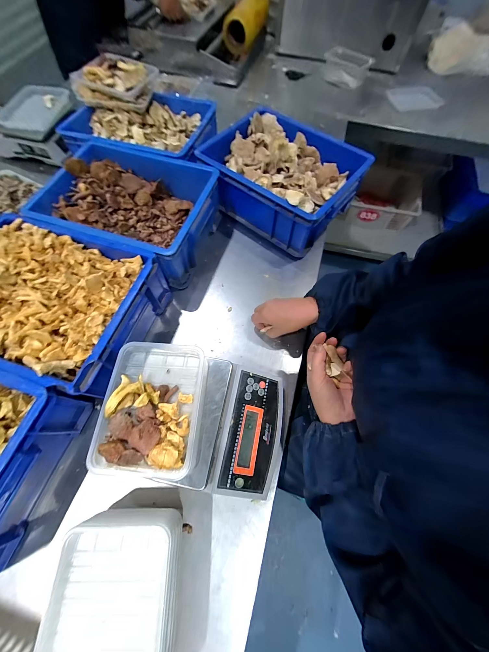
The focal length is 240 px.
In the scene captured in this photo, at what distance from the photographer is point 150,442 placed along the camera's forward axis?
0.31 m

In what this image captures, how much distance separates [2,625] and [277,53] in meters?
1.86

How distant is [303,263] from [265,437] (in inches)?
15.60

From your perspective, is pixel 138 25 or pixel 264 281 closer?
pixel 264 281

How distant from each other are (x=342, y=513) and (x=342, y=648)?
1.04 meters

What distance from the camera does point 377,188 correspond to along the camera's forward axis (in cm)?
143.3

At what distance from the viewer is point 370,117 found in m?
0.83

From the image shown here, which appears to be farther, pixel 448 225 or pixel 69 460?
pixel 448 225

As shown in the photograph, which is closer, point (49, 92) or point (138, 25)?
point (49, 92)

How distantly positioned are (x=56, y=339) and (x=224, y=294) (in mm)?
314

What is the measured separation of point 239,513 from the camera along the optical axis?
0.38 meters

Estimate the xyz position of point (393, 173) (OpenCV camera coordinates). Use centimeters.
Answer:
(87.1, -89.0, 138.1)

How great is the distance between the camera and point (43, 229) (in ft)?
1.47

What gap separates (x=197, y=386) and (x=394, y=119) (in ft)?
3.81

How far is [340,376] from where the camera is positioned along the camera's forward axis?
35.6 centimetres

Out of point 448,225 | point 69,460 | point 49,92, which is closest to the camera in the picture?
point 69,460

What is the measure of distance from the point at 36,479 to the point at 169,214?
59.0 centimetres

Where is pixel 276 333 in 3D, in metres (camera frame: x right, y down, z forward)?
(0.062, 0.015, 0.457)

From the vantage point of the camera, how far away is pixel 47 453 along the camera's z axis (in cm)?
40.3

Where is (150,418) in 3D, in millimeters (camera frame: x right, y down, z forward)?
(-128, 126, 321)

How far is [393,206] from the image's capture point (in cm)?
123.4

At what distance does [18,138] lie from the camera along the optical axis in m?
0.67

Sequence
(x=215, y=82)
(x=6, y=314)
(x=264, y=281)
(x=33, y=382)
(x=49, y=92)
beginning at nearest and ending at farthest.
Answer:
(x=33, y=382), (x=6, y=314), (x=264, y=281), (x=49, y=92), (x=215, y=82)
